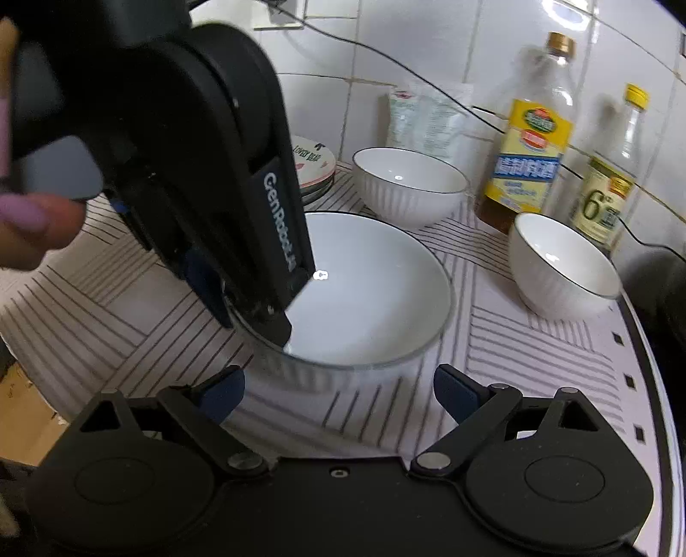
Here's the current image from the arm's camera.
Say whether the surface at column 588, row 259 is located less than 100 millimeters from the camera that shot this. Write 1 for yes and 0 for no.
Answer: 0
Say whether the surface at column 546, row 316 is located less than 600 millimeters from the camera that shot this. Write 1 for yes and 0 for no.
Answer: 1
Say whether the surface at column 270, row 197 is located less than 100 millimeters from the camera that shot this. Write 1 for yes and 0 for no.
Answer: 1
